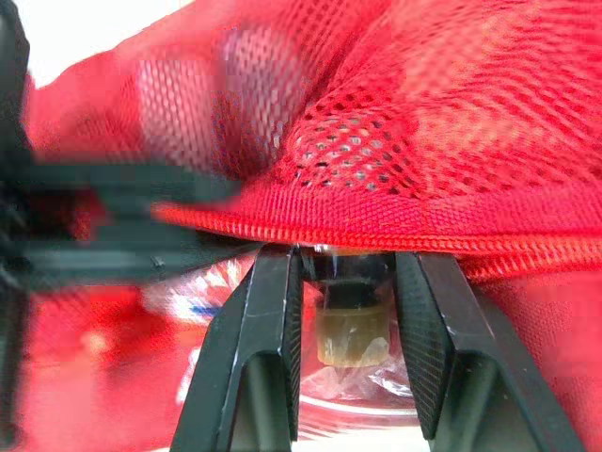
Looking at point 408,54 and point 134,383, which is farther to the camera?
point 134,383

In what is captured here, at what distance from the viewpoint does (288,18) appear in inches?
4.32

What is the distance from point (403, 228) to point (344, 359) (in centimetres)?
3.4

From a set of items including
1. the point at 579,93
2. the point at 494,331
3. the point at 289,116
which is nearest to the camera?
the point at 494,331

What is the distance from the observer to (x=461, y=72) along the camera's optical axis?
0.292 ft

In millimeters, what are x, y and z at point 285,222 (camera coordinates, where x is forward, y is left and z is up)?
(80, 4, 0)

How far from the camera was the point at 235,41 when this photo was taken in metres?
0.113

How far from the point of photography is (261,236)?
0.260 feet

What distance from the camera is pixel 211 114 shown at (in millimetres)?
111

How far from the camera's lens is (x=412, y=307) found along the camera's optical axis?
72 mm

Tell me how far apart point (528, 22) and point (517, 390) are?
8.5 centimetres

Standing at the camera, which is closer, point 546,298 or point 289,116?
point 546,298

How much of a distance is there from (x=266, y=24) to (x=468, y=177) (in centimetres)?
7.6

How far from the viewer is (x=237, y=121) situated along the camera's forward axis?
111mm

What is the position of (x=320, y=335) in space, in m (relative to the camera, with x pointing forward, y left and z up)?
(0.087, -0.004, -0.027)

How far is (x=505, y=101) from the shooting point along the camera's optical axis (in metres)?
0.085

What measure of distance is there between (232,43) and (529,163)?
0.089 m

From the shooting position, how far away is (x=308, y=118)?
0.325ft

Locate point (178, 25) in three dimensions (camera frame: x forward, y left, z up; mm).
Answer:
(126, 44, 68)

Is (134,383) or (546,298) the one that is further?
(134,383)

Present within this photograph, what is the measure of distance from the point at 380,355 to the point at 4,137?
0.105 meters

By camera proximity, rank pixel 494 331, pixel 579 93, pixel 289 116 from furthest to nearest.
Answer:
pixel 289 116 > pixel 579 93 > pixel 494 331

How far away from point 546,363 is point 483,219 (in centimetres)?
3.2
